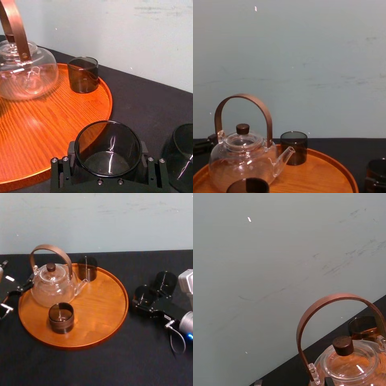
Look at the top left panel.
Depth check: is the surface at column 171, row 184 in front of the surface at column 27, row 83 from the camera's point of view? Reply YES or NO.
YES
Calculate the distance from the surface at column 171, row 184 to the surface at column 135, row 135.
Straight line: 8.2 centimeters.
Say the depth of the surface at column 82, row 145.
17.9 centimeters from the camera.
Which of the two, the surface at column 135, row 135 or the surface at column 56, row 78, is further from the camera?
I think the surface at column 56, row 78.
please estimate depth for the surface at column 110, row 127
About 18.7 centimeters.
